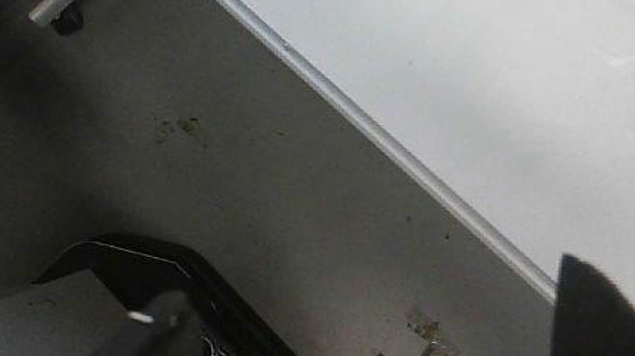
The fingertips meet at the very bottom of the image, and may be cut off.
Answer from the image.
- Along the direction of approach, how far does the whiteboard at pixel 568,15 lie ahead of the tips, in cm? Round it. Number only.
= 24
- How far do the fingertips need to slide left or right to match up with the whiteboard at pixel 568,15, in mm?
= right by 92
